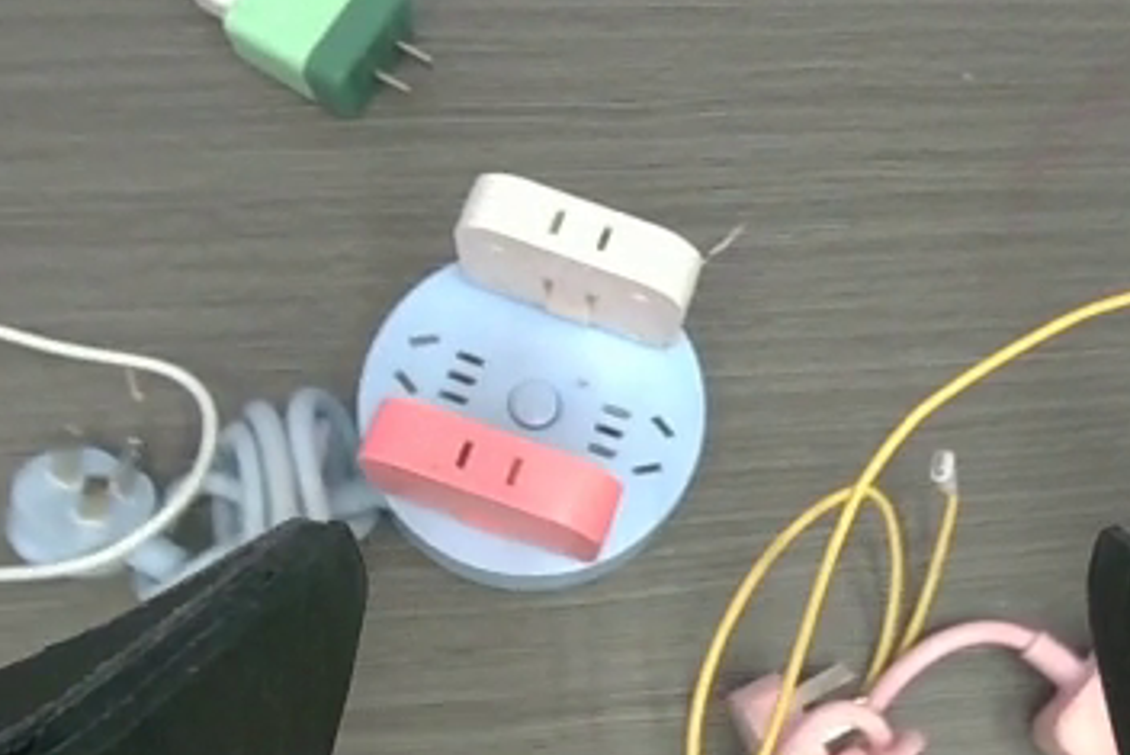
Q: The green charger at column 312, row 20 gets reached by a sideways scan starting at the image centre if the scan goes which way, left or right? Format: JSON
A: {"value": "left"}
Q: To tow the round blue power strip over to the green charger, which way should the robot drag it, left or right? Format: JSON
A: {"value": "left"}
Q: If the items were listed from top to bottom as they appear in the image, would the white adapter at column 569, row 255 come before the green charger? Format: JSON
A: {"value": "no"}
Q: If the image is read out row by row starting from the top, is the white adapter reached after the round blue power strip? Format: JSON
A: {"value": "no"}
